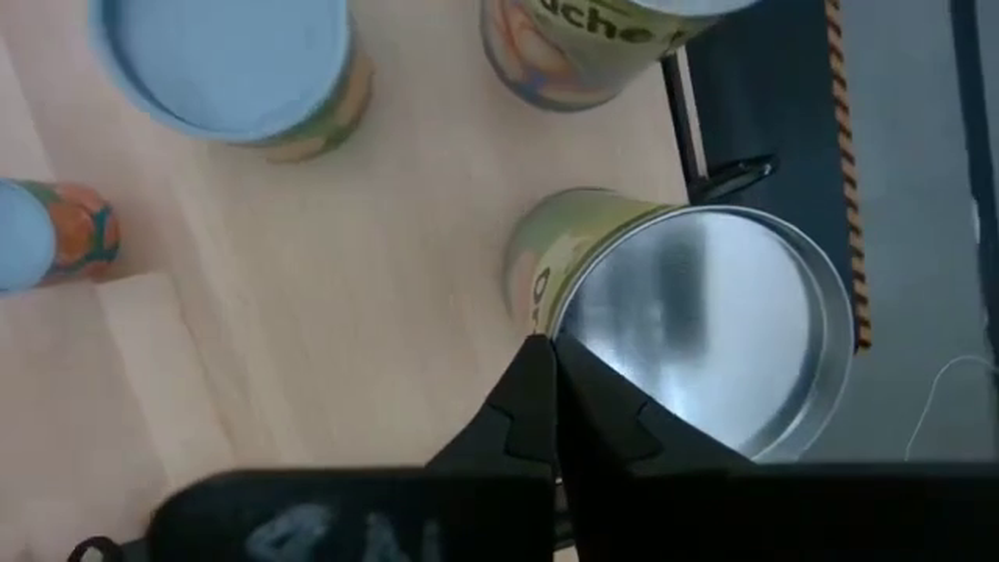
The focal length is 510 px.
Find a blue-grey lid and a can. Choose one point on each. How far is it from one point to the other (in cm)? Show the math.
Blue-grey lid: pixel (227, 64), depth ≈ 13.7 cm
Can: pixel (60, 233), depth ≈ 26.9 cm
Gap across the image ≈ 16.5 cm
Depth gap = 26.9 - 13.7 = 13.2 cm
Total distance = √(gap across the image² + depth gap²) = √(16.5² + 13.2²) = 21.1 cm
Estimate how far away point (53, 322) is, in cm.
32.0
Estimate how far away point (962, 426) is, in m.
1.437
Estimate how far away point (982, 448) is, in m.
1.454
